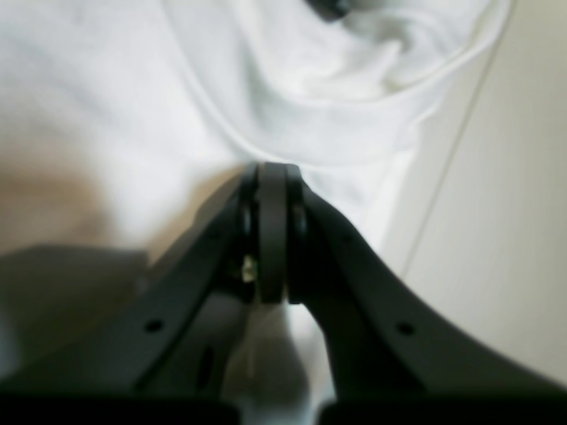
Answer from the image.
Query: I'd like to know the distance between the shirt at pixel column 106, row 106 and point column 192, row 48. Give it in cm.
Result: 4.0
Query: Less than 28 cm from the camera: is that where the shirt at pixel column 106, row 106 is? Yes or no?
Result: Yes
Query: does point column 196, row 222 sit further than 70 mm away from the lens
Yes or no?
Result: Yes
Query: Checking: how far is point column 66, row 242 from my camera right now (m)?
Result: 0.112
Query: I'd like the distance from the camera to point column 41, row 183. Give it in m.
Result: 0.109
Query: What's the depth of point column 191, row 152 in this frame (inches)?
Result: 5.0
